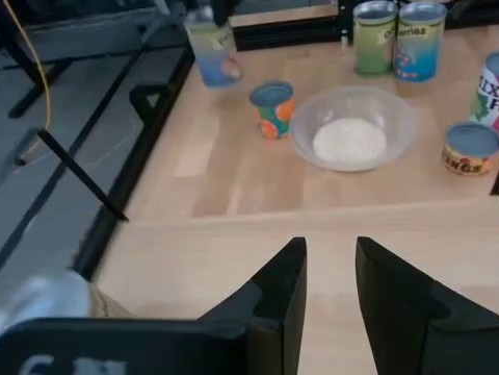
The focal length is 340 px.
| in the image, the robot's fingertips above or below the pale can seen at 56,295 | Above |
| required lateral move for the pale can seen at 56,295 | Left |
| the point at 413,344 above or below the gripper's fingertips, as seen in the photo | Below |
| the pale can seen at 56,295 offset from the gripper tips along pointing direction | 8.4 cm |
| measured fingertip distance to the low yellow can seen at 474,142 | 36.2 cm |
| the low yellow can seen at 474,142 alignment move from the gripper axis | Right 19.9 cm, down 2.7 cm |
